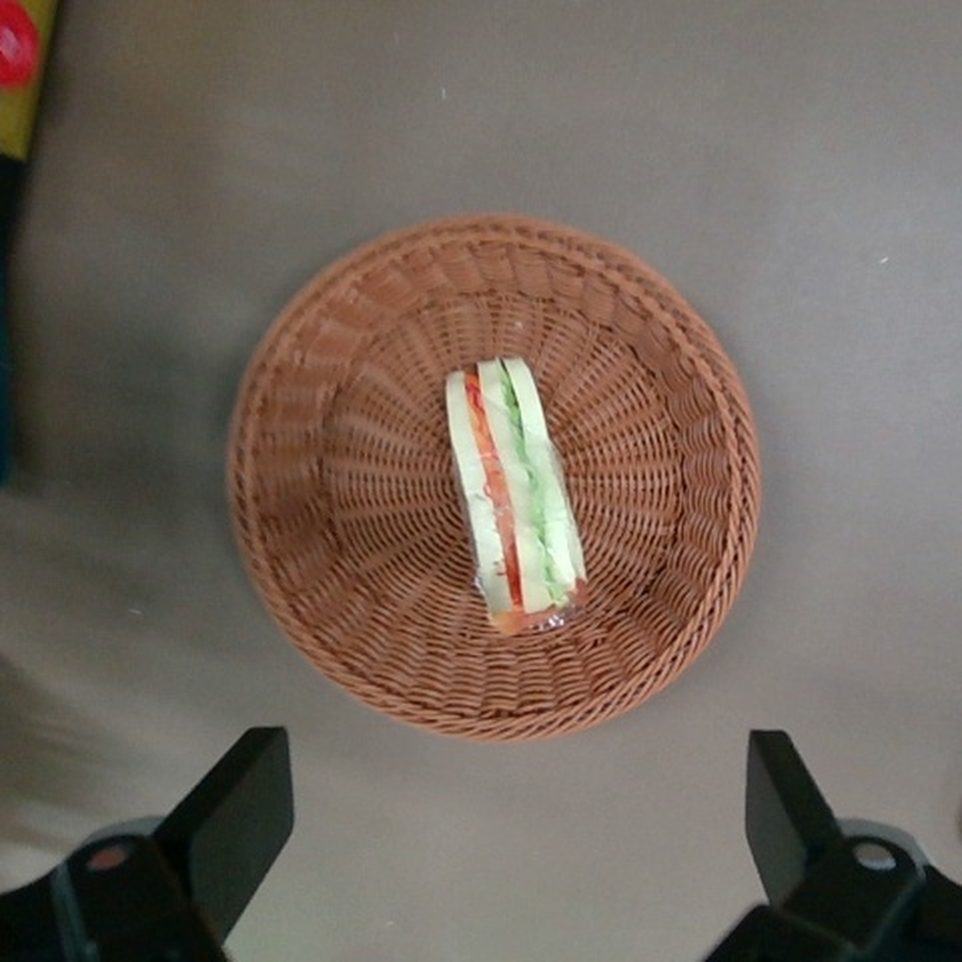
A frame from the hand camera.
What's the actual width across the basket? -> 29.0 cm
